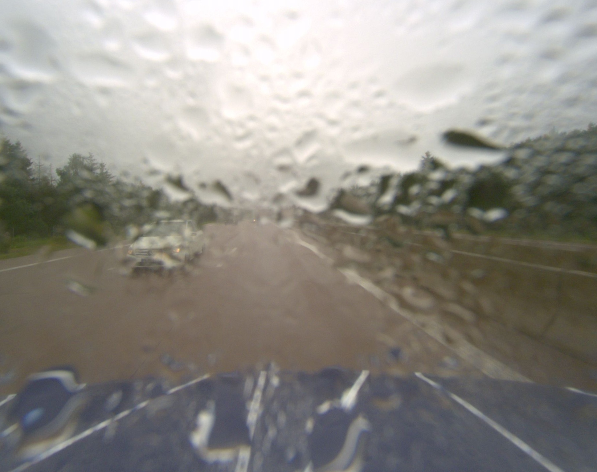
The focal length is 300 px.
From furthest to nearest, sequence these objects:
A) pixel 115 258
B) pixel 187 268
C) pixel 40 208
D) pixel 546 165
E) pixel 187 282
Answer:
pixel 546 165
pixel 40 208
pixel 115 258
pixel 187 268
pixel 187 282

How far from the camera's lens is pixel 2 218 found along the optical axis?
2609 cm

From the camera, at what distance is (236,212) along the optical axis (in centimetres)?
6356

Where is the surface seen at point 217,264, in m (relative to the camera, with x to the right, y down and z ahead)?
(-2.99, 1.03, 10.54)

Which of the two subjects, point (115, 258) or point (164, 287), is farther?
point (115, 258)

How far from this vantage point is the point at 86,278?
27.5 feet

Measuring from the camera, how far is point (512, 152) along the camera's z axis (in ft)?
222

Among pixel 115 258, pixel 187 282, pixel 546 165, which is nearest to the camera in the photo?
pixel 187 282

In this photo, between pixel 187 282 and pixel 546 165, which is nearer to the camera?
pixel 187 282

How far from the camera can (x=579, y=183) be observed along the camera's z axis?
49.5 meters

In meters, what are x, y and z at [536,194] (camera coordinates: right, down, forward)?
(36.18, -6.55, 51.36)

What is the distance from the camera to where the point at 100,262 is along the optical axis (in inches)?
445

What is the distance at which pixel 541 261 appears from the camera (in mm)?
6700

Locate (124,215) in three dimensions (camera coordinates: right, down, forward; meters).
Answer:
(-35.15, -3.97, 56.20)

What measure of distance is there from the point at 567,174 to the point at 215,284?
58.0 m

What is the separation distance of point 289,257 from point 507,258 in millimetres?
6905

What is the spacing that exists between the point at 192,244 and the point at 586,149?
60.6 meters

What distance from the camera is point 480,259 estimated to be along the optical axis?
8.50 metres

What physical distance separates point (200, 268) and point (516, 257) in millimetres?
8557

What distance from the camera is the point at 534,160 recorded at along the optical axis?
61378mm

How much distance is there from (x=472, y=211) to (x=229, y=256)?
58972 millimetres

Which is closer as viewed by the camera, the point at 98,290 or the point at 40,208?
the point at 98,290

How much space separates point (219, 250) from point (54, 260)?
7.44 metres
